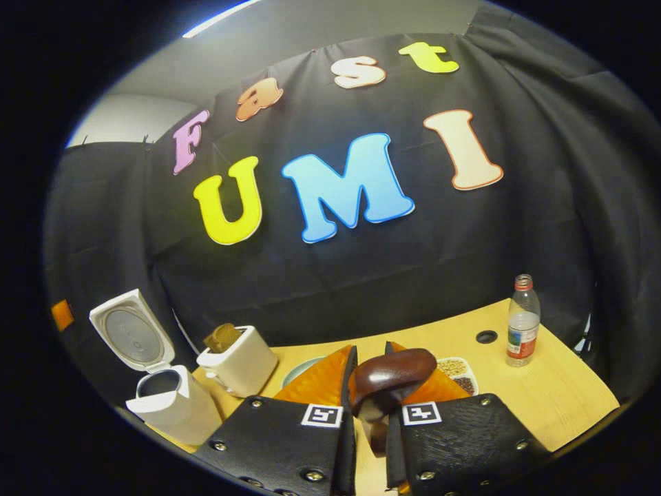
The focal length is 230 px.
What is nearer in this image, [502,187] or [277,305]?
[502,187]

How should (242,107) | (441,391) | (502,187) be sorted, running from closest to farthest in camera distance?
(441,391) < (502,187) < (242,107)

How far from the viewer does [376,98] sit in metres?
0.575

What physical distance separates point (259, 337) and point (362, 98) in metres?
0.926

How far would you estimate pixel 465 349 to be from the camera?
38.8cm

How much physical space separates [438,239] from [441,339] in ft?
1.052

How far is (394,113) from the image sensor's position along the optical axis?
566 mm

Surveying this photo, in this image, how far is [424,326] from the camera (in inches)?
22.60

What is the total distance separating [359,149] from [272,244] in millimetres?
436

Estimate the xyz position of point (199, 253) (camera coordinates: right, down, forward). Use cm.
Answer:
(-53.9, 2.3, 78.9)

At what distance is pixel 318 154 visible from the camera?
64.3 centimetres

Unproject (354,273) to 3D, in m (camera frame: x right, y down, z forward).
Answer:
(0.072, 0.086, 0.656)

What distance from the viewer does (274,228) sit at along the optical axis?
27.78 inches

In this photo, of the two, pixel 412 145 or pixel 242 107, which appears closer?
pixel 412 145

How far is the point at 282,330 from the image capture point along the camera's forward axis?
2.477 ft

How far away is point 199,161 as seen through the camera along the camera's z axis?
2.467ft

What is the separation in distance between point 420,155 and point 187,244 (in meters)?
0.940

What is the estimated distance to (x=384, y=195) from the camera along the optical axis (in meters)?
0.605

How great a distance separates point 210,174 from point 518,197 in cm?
110.2

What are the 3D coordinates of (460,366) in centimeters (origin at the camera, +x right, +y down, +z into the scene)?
(25.5, 28.1, 33.3)

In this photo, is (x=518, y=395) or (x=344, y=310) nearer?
(x=518, y=395)

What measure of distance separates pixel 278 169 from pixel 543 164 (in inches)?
34.87

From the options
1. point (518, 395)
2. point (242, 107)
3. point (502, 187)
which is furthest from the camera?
point (242, 107)
